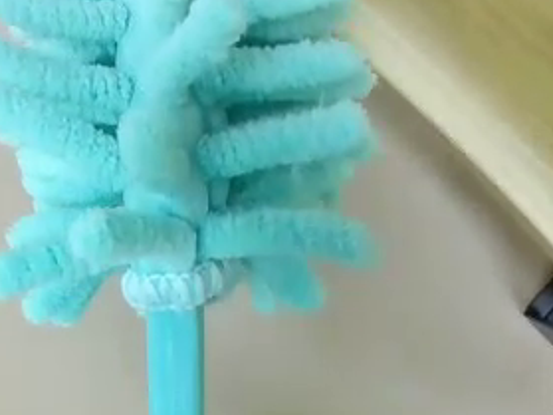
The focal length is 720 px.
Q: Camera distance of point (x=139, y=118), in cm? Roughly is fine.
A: 10
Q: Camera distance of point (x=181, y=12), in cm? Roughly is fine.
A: 11
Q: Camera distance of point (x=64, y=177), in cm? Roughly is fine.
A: 11
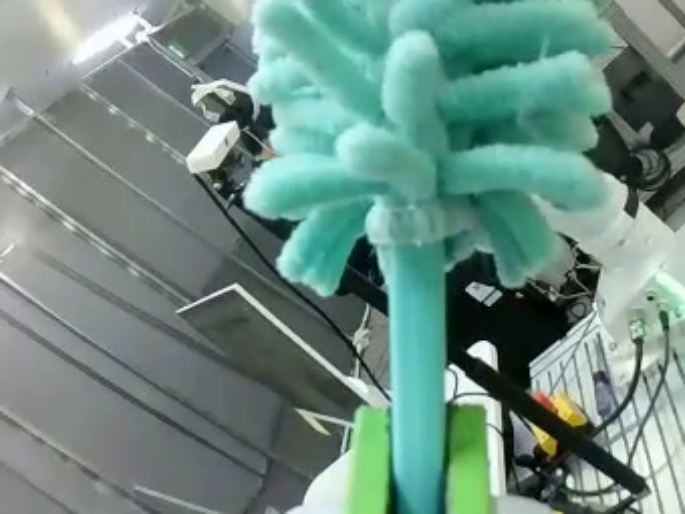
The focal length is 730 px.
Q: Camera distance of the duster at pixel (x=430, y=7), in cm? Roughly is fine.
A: 11
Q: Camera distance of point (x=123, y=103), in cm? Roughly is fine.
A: 472
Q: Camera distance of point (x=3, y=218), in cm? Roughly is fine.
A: 358
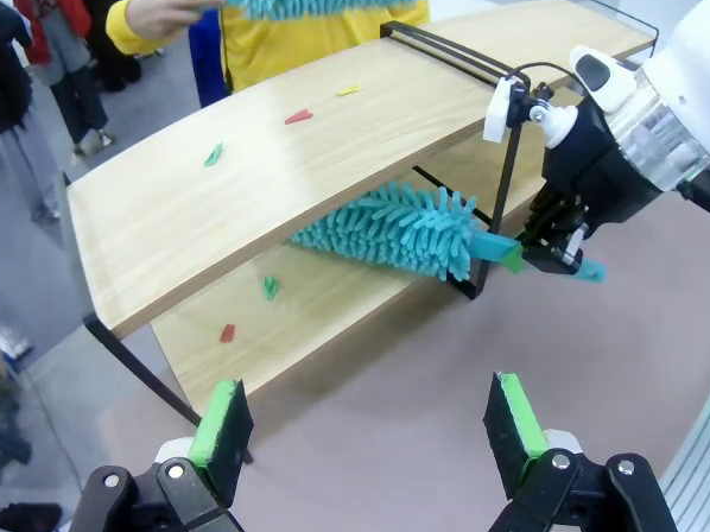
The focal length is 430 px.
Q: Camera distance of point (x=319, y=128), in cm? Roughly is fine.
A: 36
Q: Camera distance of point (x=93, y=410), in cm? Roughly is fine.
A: 145
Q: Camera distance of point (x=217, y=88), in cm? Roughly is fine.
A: 231
